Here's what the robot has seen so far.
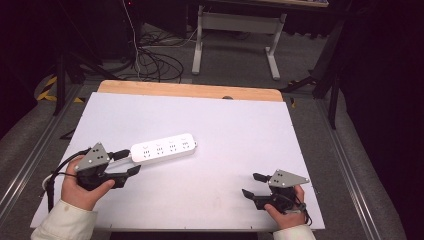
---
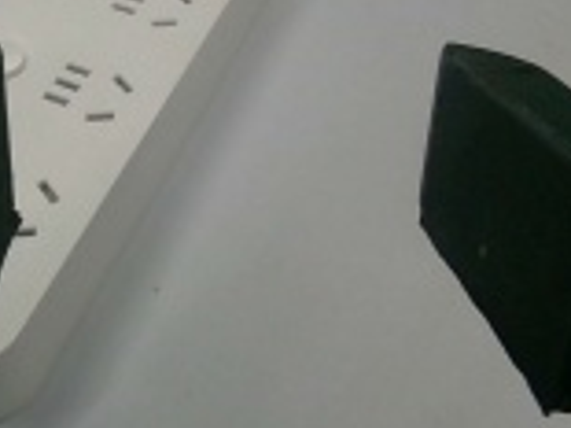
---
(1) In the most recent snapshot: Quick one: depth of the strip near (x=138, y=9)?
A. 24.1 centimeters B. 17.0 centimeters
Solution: A.
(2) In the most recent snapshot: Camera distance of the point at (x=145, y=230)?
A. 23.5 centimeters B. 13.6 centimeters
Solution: A.
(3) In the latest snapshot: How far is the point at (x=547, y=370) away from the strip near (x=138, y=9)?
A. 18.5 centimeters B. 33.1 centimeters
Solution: A.
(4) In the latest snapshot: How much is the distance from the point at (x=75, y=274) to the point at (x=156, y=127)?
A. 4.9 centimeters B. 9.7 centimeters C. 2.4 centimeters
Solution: A.
